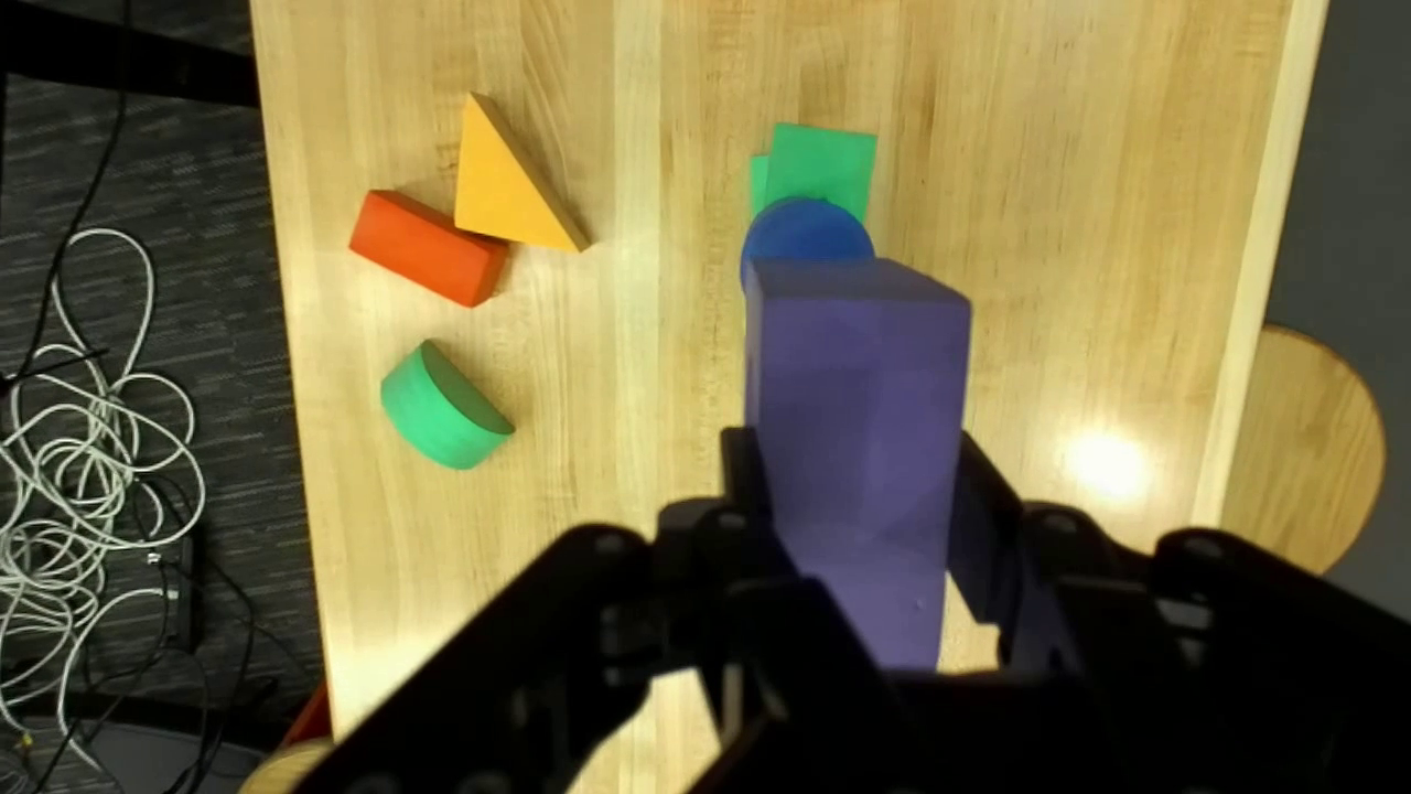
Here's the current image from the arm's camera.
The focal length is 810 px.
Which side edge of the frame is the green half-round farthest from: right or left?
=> right
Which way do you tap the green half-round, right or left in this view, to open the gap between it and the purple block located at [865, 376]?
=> left
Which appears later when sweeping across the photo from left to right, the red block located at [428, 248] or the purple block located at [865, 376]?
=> the purple block
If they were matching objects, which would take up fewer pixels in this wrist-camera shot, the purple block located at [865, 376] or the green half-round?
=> the green half-round
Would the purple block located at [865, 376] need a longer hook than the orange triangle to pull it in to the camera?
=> no
